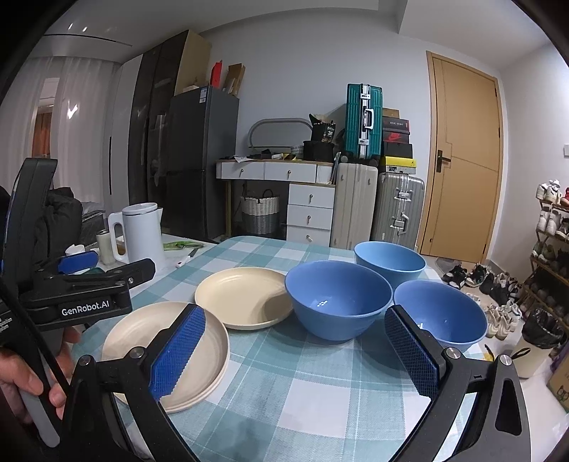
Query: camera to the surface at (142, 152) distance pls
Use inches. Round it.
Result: That's 71 in.
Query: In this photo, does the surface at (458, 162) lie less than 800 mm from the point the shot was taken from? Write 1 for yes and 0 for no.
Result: 0
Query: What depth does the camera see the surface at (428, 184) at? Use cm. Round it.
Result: The camera is 172 cm from the surface at (428, 184).
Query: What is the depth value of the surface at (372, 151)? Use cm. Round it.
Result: About 139 cm from the camera.
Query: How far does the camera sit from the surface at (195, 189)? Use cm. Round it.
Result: 173 cm from the camera.
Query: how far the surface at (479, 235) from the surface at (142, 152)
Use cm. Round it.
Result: My estimate is 375 cm.
